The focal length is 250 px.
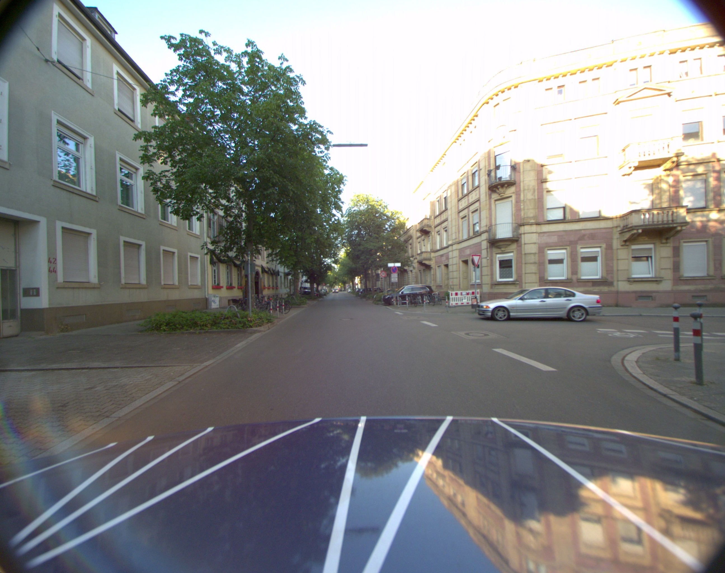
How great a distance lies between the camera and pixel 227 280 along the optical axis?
22.1 meters

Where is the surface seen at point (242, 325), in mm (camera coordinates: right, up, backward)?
(-4377, -1300, -9198)

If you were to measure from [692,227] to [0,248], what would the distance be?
95.6 ft

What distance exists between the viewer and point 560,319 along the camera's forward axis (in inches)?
391

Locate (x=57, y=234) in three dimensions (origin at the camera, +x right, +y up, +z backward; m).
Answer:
(-10.43, 1.85, -8.67)

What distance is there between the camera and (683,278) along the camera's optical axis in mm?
13781

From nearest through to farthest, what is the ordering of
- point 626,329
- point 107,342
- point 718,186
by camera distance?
point 107,342 → point 626,329 → point 718,186

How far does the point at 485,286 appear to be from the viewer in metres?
17.7

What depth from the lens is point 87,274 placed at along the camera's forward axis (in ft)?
32.2

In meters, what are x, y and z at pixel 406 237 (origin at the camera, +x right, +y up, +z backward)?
(6.41, 7.83, -38.17)

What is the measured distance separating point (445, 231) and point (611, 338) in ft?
61.7

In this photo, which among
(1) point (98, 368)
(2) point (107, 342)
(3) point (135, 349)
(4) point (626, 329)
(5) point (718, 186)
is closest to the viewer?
(1) point (98, 368)

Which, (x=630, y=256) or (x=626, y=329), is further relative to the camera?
(x=630, y=256)

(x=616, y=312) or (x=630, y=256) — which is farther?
(x=630, y=256)

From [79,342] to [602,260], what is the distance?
24.0 m

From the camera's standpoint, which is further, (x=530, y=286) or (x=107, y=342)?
(x=530, y=286)

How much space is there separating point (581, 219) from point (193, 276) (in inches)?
968

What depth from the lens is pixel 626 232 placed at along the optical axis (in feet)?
45.0

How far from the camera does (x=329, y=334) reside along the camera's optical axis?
29.5 feet

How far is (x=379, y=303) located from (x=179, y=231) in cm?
1618

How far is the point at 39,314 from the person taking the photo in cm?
813

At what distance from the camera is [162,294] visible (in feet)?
45.1

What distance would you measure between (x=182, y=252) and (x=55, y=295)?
7.50 metres
